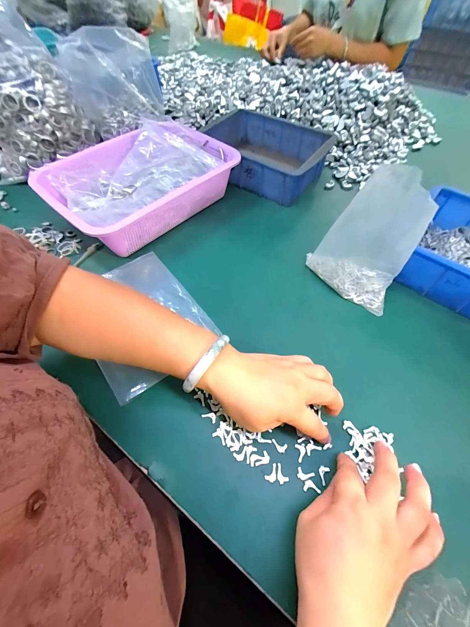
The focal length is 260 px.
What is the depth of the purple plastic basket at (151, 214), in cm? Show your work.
Opposite edges: (65, 219), (237, 150)
Actual span ≈ 33.3 cm
Span in pixels = √((237 - 65)² + (219 - 150)²) = 185 px
Distance from the camera = focal length · actual span / span in pixels = 260 · 33.3 / 185 = 46.8 cm
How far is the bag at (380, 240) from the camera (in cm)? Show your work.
Opposite edges: (414, 166), (344, 299)
Actual span ≈ 19.4 cm
Span in pixels = √((414 - 344)² + (299 - 166)²) = 150 px
Distance from the camera = focal length · actual span / span in pixels = 260 · 19.4 / 150 = 33.6 cm
